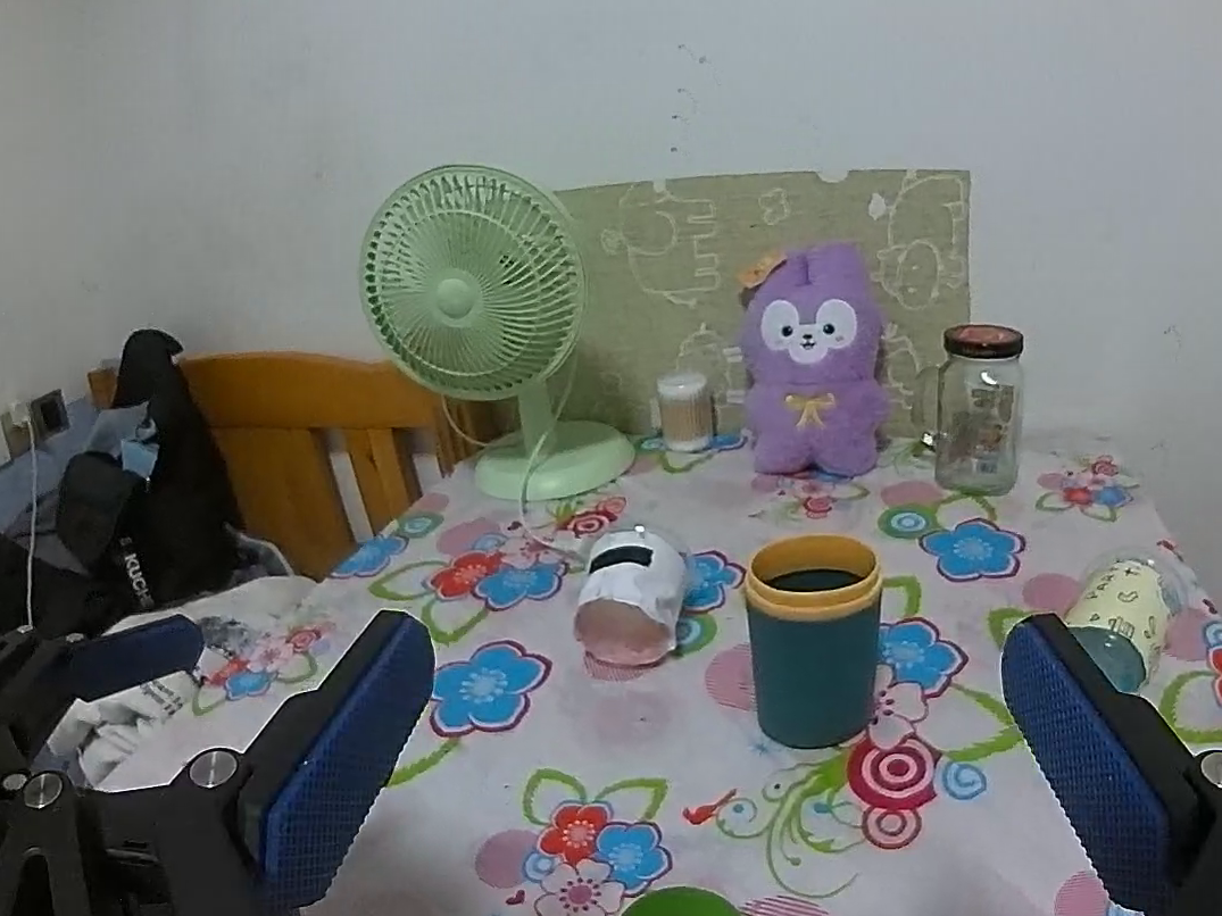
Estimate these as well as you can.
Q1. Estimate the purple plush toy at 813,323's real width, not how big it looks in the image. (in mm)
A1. 123 mm

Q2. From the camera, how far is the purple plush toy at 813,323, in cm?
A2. 65.5 cm

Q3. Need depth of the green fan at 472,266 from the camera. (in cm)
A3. 55.6 cm

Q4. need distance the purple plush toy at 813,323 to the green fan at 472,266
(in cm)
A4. 31.6 cm

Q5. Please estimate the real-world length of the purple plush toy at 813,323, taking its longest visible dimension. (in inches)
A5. 8.6 in

